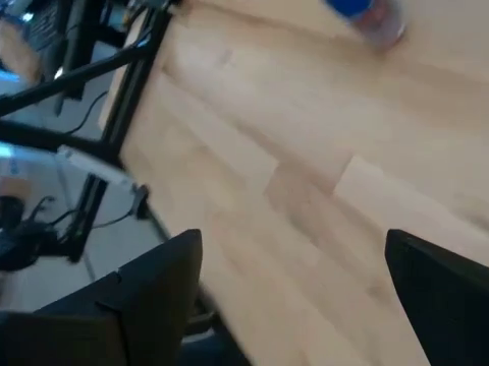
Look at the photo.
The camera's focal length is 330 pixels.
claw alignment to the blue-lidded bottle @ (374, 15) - 73 millimetres to the right; 89 millimetres up
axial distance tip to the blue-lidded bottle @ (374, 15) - 190 millimetres
